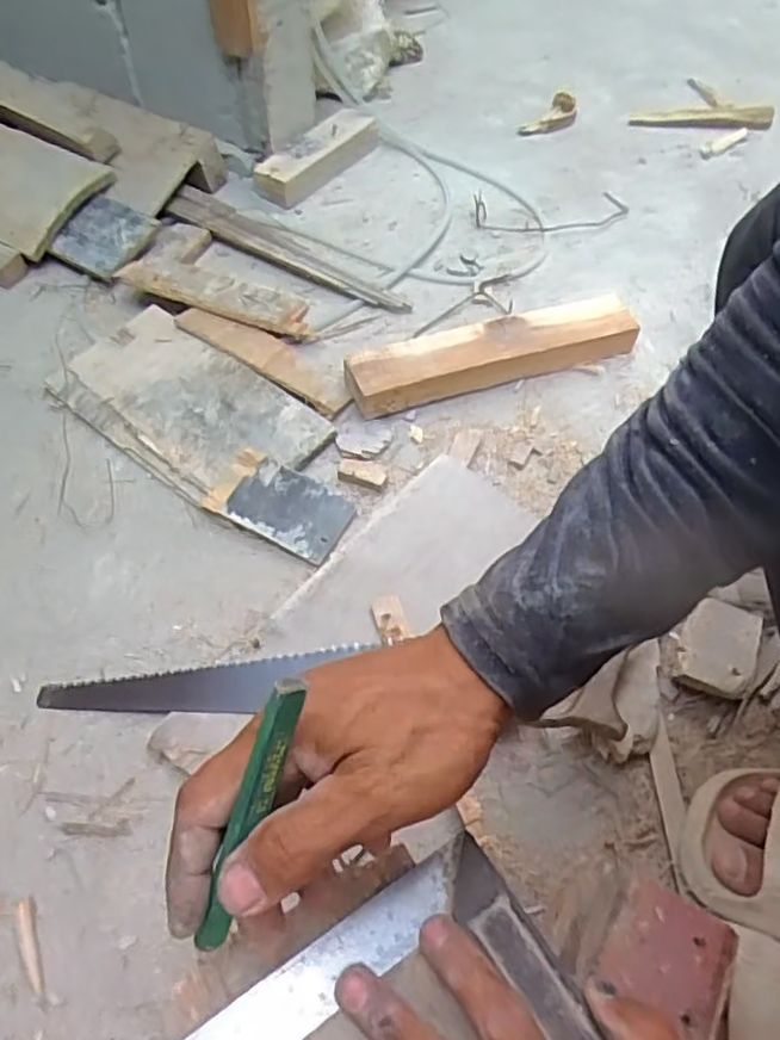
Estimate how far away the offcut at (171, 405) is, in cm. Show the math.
Endpoints: (103, 338), (300, 469)
Physical size ≈ 23.8 cm
Size in pixels = sqrt((300 - 103)^2 + (469 - 338)^2) = 237 px
Focal length ≈ 730 px
Distance from the camera = focal length * physical size / size in pixels = 730 * 23.8 / 237 = 73.3 cm
